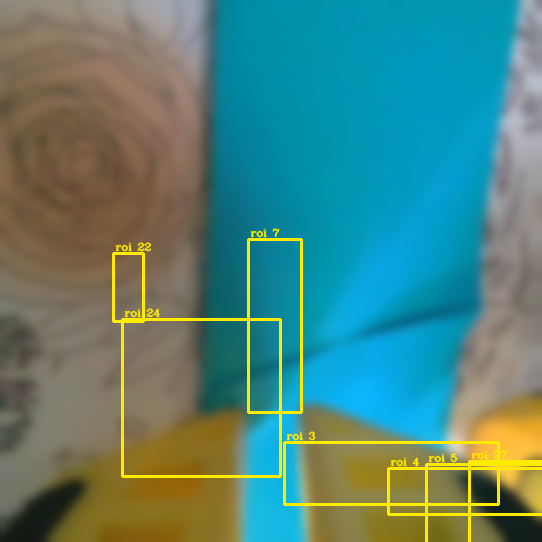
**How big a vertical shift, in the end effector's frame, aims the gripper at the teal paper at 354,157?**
Moving 4.9 centimeters up aligns it.

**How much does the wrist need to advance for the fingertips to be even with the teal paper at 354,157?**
3.1 centimeters in the pointing direction.

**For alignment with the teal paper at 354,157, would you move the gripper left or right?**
Right!

